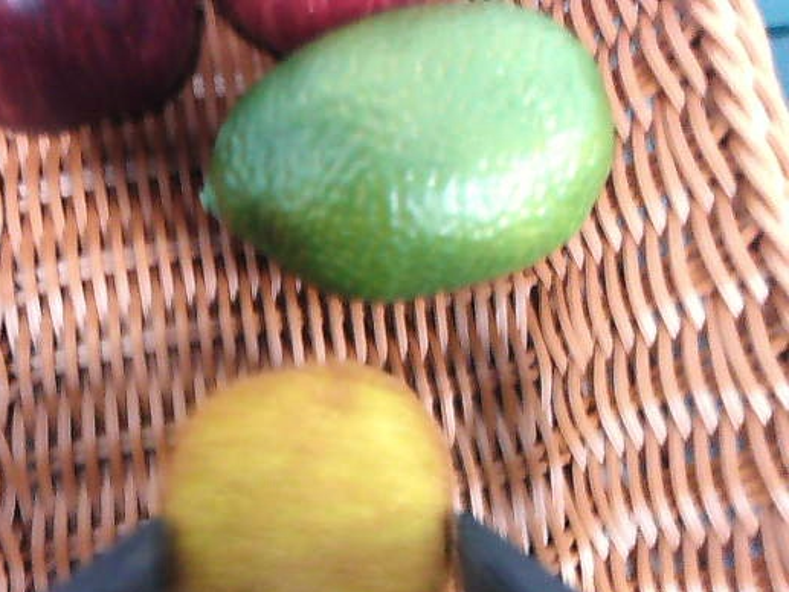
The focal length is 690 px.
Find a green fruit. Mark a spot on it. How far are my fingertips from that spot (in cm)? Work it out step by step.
Where the fingertips would meet: at (317, 533), depth ≈ 12.3 cm
Green fruit: at (415, 145), depth ≈ 12.7 cm
Forward = object depth - fingertip depth = 12.7 - 12.3 = 0.4 cm
Right of the fingertips ≈ 1.8 cm
Down from the fingertips ≈ -7.0 cm
Straight-line distance = sqrt(forward^2 + right^2 + down^2) = sqrt(0.4^2 + 1.8^2 + (-7.0)^2) = 7.2 cm
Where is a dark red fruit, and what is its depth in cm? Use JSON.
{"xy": [43, 52], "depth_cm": 13.3}
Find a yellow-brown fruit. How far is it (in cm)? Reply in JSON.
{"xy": [309, 534], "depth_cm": 11.6}
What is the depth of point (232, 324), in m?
0.17
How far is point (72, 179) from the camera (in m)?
0.17
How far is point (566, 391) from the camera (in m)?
0.17
